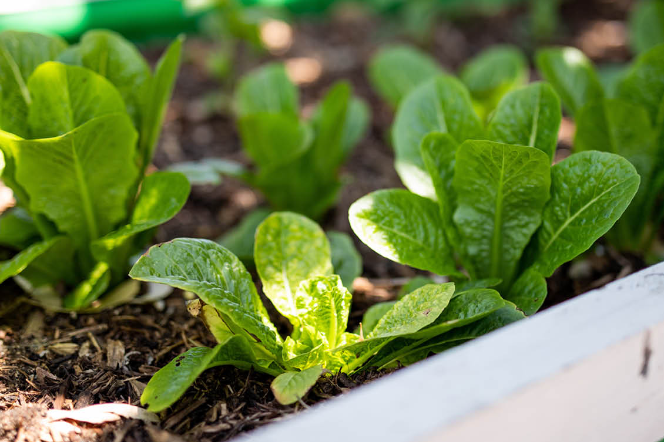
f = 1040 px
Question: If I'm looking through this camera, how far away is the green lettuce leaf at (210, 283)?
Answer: 0.450 m

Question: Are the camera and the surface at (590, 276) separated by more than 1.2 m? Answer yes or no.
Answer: No

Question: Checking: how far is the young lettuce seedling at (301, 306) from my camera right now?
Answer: 0.471 m

